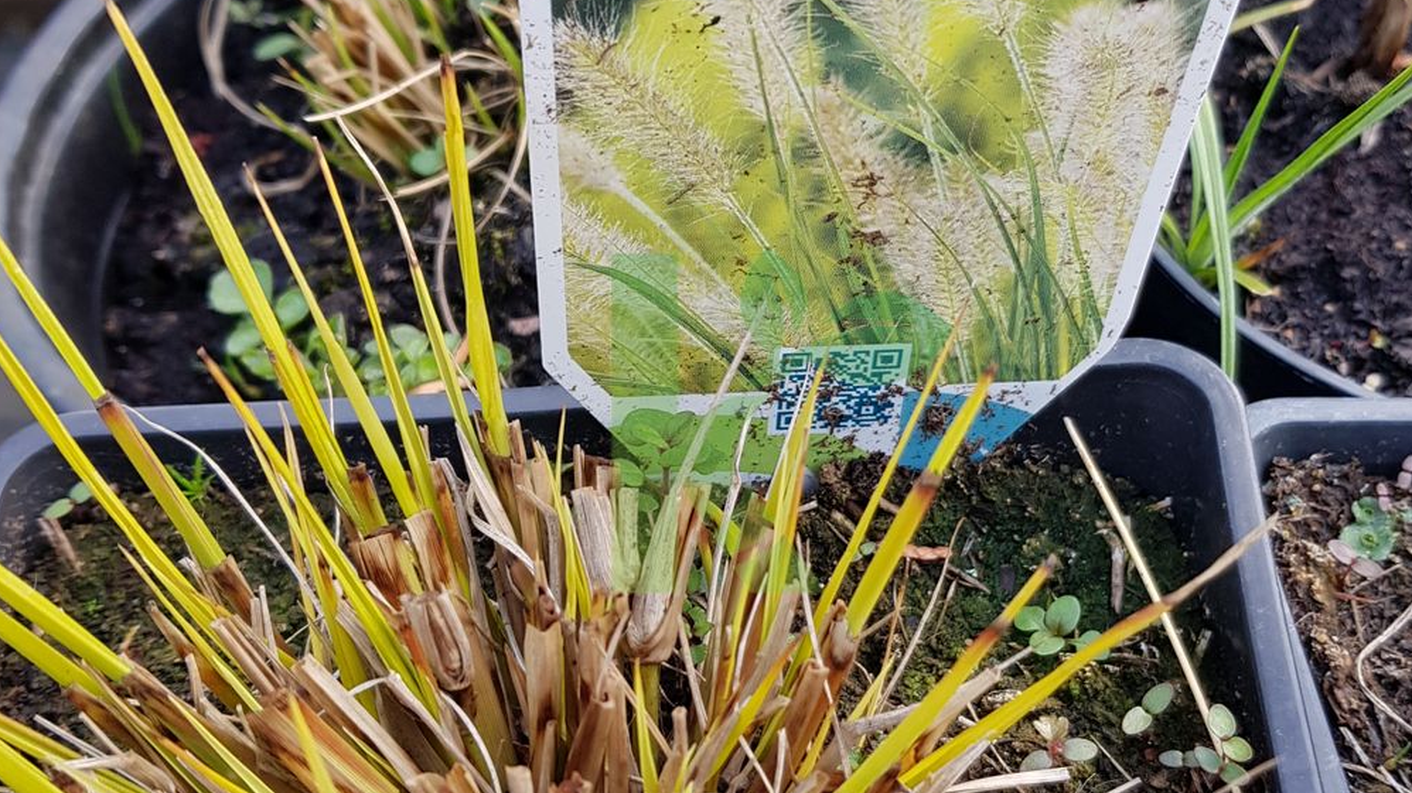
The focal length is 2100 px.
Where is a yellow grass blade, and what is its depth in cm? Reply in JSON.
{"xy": [236, 266], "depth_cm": 17.3}
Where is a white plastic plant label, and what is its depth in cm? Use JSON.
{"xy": [877, 16], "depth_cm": 18.4}
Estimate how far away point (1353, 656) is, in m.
0.214
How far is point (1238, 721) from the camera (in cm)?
20.7
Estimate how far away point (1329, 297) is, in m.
0.252
